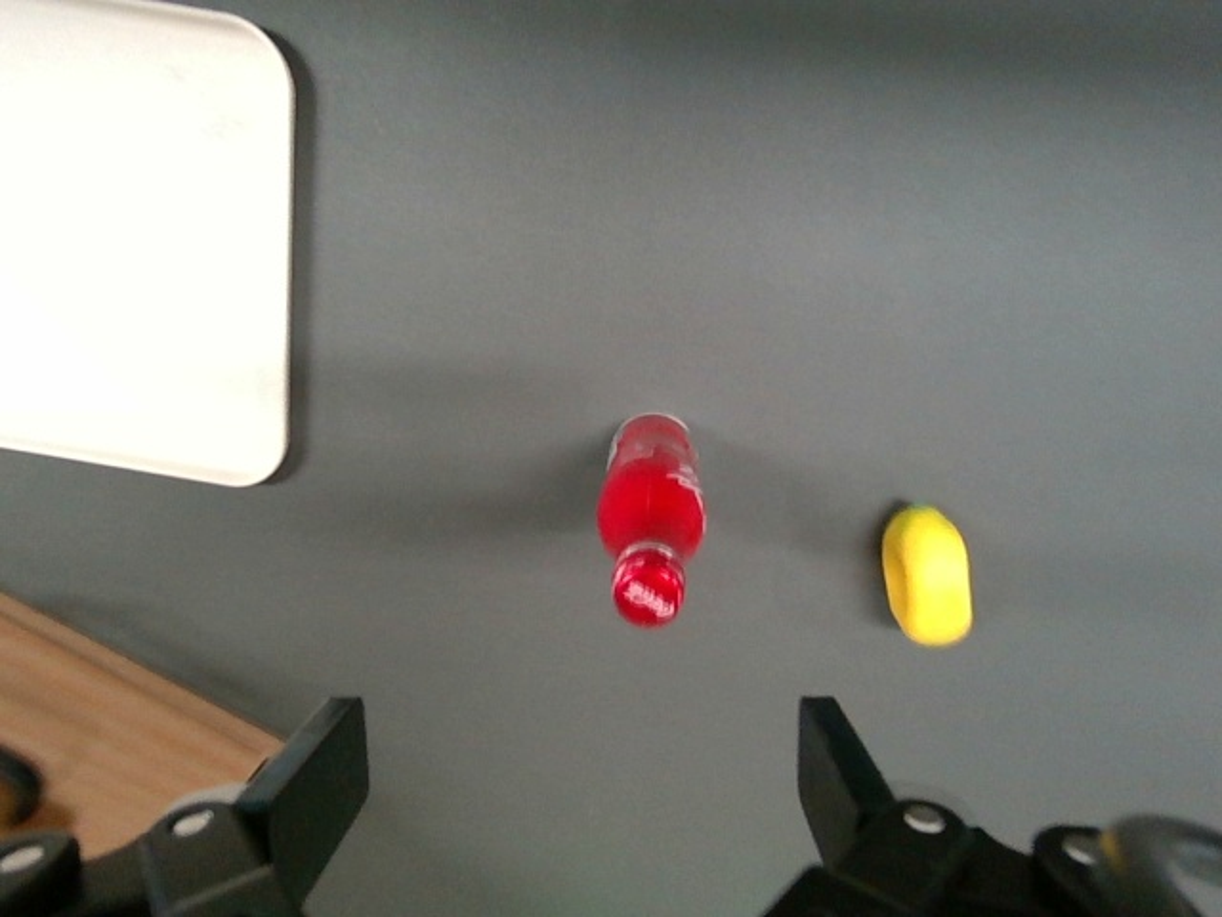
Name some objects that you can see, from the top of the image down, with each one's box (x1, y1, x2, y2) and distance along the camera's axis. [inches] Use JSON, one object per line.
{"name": "white tray", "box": [0, 0, 292, 485], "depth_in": 15.9}
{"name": "red bottle", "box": [598, 415, 706, 627], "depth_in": 12.1}
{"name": "brown wooden board", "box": [0, 594, 281, 858], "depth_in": 17.6}

